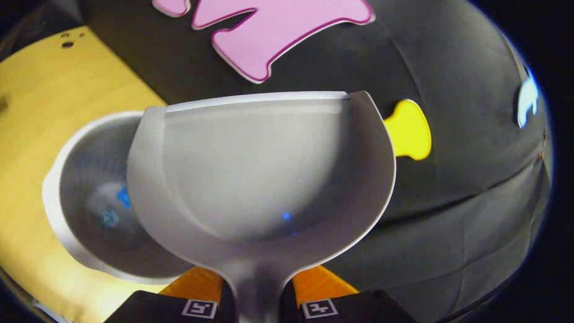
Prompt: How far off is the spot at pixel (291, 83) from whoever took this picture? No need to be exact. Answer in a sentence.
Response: Along the camera's viewing axis, the spot at pixel (291, 83) is 377 millimeters out.

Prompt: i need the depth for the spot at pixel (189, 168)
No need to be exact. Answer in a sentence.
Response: The camera sees the spot at pixel (189, 168) at a depth of 145 millimeters.

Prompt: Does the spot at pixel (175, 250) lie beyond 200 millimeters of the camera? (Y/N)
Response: N.

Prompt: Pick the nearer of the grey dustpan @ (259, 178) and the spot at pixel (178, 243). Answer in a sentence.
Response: Between the grey dustpan @ (259, 178) and the spot at pixel (178, 243), the one that comes first in depth is the spot at pixel (178, 243).

